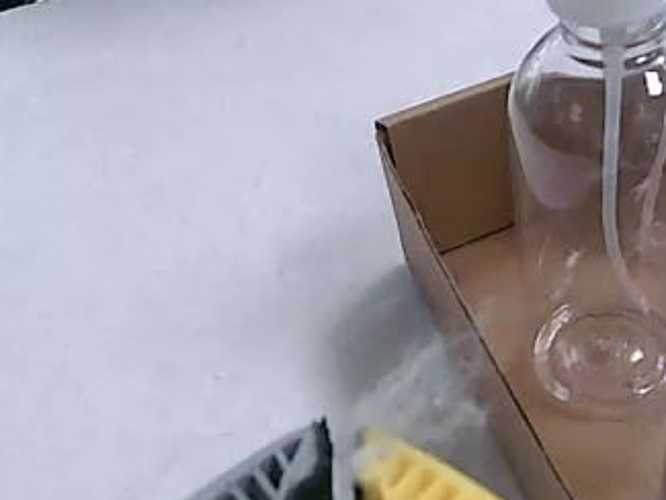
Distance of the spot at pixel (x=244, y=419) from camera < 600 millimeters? Yes.
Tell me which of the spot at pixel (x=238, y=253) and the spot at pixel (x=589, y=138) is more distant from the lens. The spot at pixel (x=238, y=253), it's more distant.
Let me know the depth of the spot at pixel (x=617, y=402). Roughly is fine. I'd say 214 millimeters.
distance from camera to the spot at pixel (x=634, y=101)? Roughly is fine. The camera is 167 millimeters from the spot at pixel (x=634, y=101).
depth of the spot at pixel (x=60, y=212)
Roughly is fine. 312 millimeters, roughly.
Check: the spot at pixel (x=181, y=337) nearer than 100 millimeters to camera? No.
